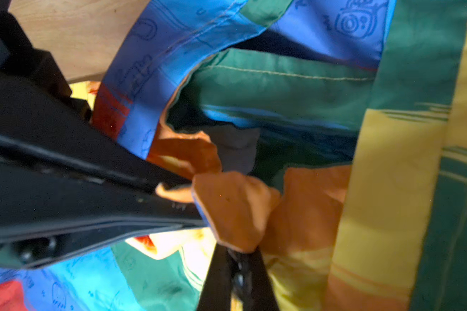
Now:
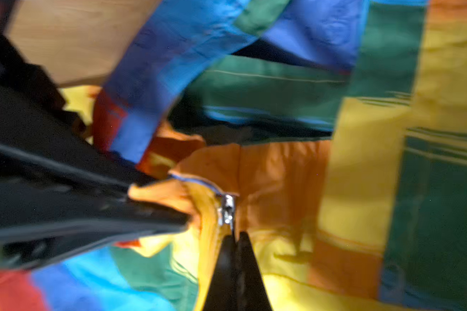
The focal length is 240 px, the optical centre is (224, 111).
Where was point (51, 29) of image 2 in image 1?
[47, 20]
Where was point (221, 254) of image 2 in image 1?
moved
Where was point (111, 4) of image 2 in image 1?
out of view
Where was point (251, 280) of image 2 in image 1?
on the gripper
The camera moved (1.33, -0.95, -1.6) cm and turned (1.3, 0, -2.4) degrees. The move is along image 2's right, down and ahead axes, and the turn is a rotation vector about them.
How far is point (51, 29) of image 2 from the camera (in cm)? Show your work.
Same point in image 1: (47, 20)
Lens distortion: small, but non-square pixels can throw off triangulation
Estimated depth ~ 35.9 cm
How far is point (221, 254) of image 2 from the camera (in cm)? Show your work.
Same point in image 1: it moved, so can't triangulate
Estimated depth ~ 8.0 cm
